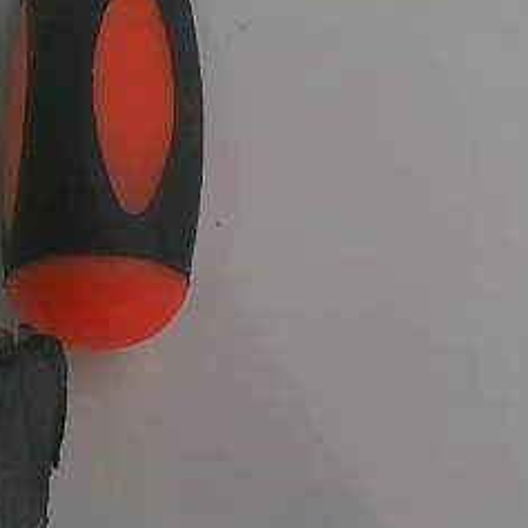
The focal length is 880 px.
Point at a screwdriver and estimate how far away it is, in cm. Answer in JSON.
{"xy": [105, 65], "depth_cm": 12.3}
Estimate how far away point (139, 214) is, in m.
0.119
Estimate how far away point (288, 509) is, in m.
0.137
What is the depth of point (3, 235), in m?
0.119
